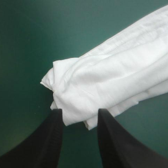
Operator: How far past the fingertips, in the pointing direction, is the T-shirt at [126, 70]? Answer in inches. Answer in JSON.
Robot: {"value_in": 6.2}
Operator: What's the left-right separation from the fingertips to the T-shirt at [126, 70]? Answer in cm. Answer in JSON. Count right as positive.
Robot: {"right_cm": 7.4}
